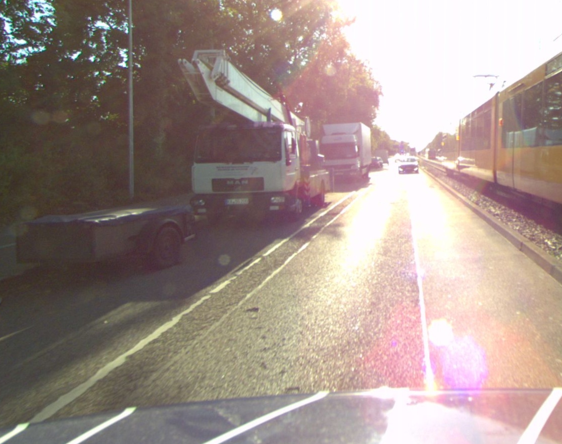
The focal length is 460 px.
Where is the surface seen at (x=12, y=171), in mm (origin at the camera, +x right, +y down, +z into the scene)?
(-5762, -1253, 12330)

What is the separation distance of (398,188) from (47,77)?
1571 centimetres

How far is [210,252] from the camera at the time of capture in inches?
361

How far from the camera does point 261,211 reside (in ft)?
34.8

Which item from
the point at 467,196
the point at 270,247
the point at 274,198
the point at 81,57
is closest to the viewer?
the point at 270,247

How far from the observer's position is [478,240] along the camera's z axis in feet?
26.5

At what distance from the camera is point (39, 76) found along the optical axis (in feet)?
73.5

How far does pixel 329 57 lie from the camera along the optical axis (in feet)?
128

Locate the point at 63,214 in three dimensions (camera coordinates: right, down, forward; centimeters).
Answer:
(-519, -29, 1364)

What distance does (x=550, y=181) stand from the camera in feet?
24.1

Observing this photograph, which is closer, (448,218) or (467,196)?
(448,218)

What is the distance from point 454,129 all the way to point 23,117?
768 inches

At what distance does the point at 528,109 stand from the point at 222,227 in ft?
26.3

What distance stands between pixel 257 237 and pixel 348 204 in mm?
6146

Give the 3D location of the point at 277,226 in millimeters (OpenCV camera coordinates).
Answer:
(63, 105, 11698)

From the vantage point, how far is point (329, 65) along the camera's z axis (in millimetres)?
45719

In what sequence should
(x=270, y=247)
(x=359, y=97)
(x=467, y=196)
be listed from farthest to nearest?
1. (x=359, y=97)
2. (x=467, y=196)
3. (x=270, y=247)

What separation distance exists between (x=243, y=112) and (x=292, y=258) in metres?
4.24

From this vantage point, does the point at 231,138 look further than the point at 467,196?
No

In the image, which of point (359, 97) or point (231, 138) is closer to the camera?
point (231, 138)

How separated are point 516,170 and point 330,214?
5.53 m

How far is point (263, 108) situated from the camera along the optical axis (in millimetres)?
11813

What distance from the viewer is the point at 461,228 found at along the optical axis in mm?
9422
